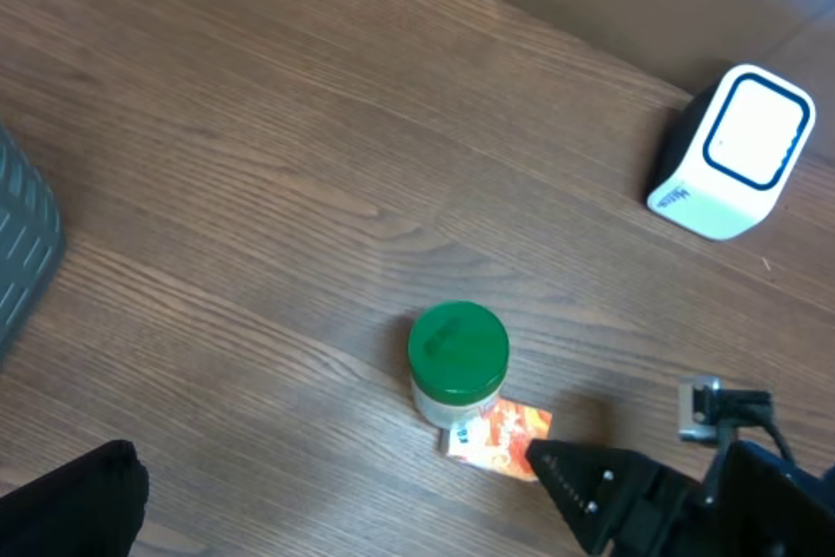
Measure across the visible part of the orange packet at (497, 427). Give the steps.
Actual span: about 5.3 cm
Opposite edges: (486, 469), (505, 400)
Apparent span = sqrt((505 - 486)^2 + (469 - 400)^2) = 72 px
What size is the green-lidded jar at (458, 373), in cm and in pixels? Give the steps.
Actual span: about 8.1 cm
Opposite edges: (458, 301), (458, 420)
Apparent span = 420 - 301 = 119 px
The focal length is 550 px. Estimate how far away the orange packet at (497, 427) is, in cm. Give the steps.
Depth = focal length * actual span / apparent span = 550 * 5.3 / 72 = 40.5 cm
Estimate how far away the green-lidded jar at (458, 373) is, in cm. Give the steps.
Depth = focal length * actual span / apparent span = 550 * 8.1 / 119 = 37.4 cm
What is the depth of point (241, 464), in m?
0.395
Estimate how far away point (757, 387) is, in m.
0.481
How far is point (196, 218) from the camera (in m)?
0.431
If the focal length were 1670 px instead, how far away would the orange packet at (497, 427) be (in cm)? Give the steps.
Depth = focal length * actual span / apparent span = 1670 * 5.3 / 72 = 122.9 cm
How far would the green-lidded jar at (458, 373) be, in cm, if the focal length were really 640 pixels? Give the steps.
Depth = focal length * actual span / apparent span = 640 * 8.1 / 119 = 43.6 cm
